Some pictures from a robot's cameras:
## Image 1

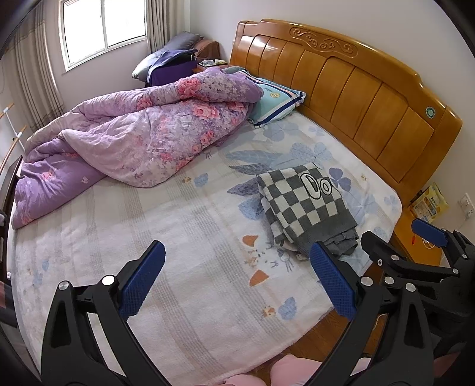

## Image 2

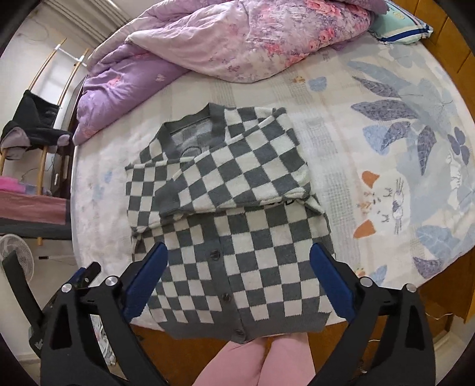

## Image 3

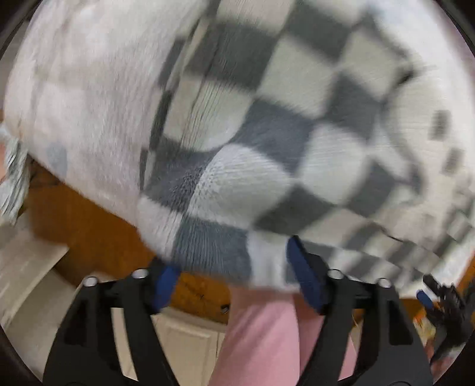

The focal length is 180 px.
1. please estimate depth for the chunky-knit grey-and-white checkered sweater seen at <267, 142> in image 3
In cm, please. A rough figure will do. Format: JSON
{"result_cm": 13}
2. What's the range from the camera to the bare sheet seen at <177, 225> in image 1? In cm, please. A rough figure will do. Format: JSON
{"result_cm": 60}
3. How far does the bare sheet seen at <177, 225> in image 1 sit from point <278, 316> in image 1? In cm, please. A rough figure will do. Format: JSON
{"result_cm": 44}
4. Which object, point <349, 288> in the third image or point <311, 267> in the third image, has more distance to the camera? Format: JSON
{"result": "point <311, 267> in the third image"}
